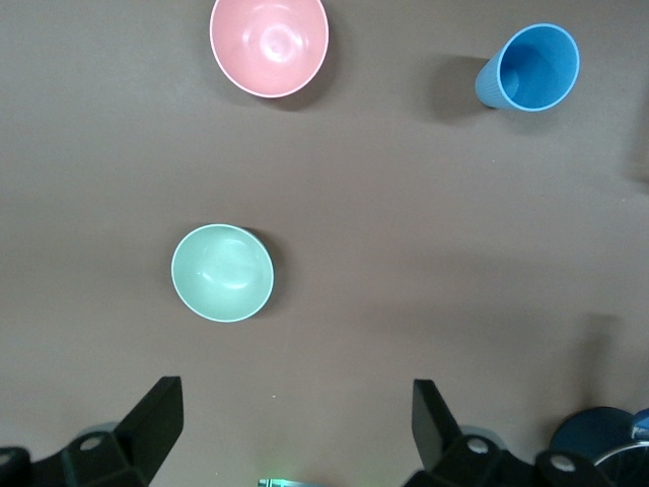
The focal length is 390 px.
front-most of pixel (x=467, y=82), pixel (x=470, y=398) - pixel (x=467, y=82)
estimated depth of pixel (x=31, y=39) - 0.50 m
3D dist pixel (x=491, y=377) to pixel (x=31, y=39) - 0.79 m
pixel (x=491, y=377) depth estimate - 0.60 m
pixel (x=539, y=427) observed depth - 0.61 m
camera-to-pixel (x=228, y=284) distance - 0.57 m
